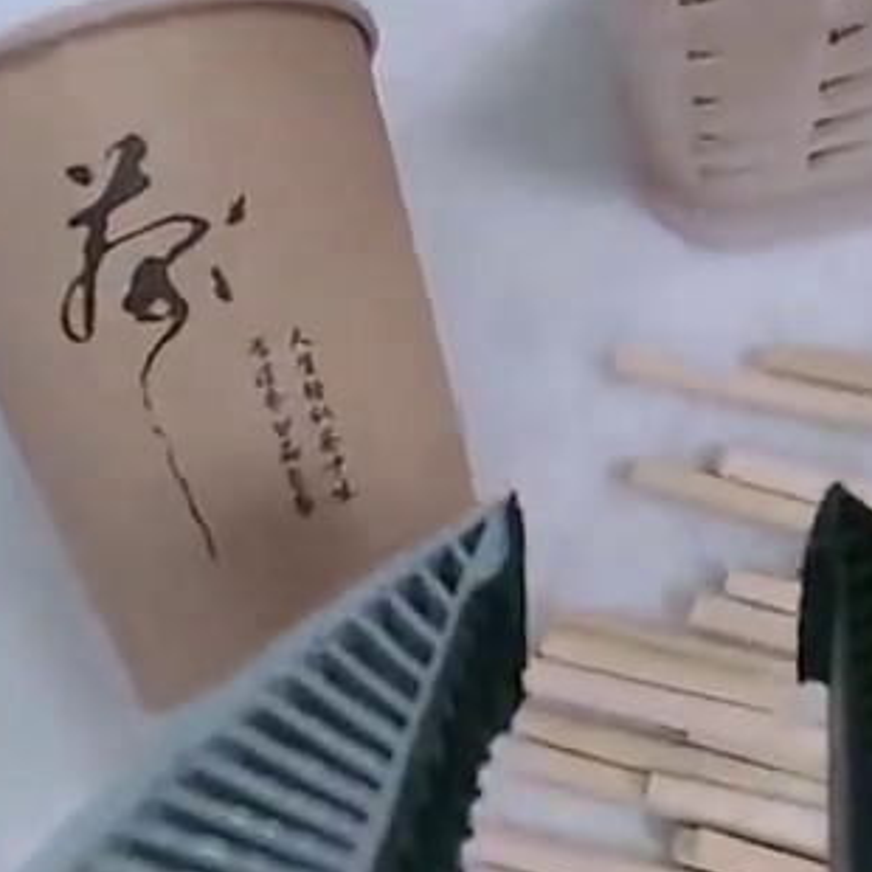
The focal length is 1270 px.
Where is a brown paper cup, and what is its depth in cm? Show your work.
Position in the image: (153, 192)
Opposite edges: (4, 411), (404, 211)
Apparent size = sqrt((404 - 4)^2 + (411 - 211)^2) = 447 px
Actual size: about 5.7 cm
Depth = focal length * actual size / apparent size = 1270 * 5.7 / 447 = 16.2 cm
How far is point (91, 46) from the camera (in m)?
0.151
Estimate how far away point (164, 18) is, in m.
0.154
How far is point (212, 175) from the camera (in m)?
0.156
